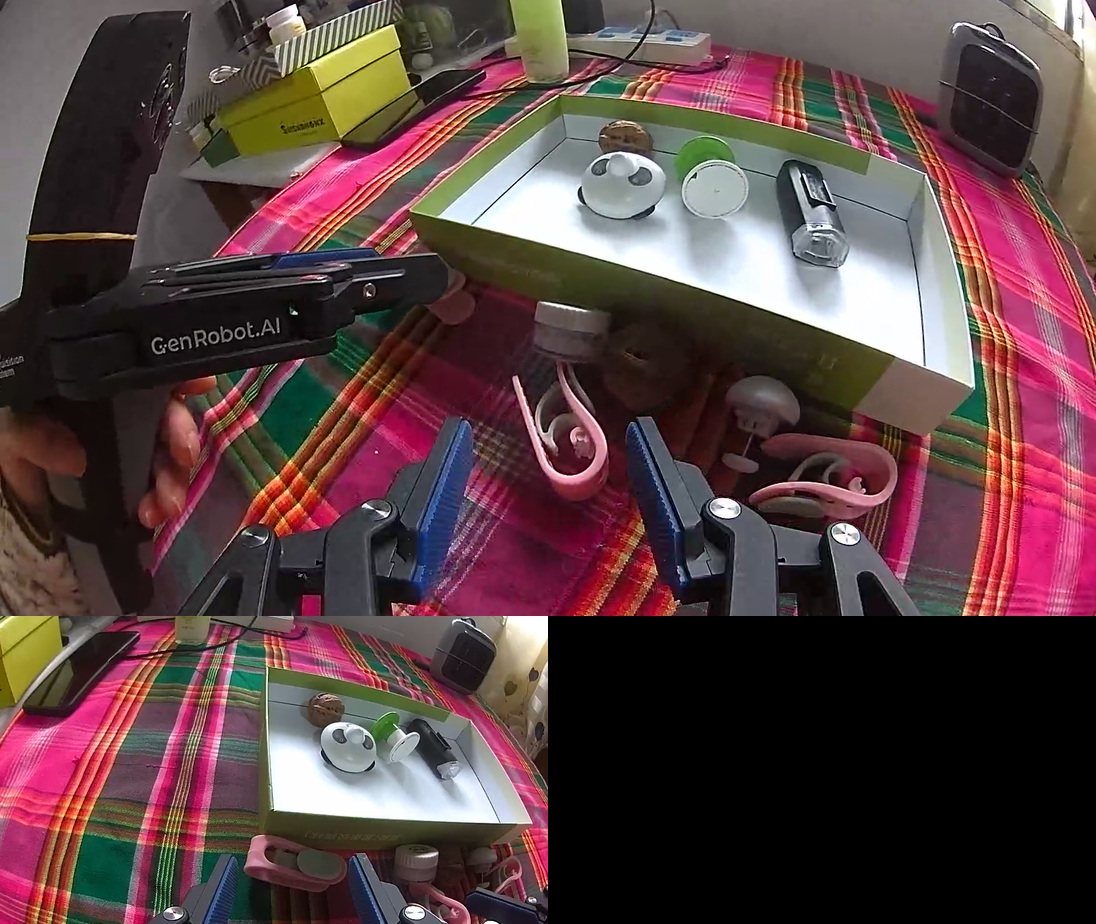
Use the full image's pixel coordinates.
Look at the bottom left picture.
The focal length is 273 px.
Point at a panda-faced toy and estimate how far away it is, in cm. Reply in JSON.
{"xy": [348, 746], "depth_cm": 19.6}
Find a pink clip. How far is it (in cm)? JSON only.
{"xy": [293, 867], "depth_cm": 12.8}
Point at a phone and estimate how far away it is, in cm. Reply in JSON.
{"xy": [80, 671], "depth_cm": 19.6}
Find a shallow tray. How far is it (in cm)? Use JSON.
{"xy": [381, 830], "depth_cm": 14.3}
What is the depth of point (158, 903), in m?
0.117
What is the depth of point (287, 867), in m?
0.127
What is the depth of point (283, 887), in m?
0.139
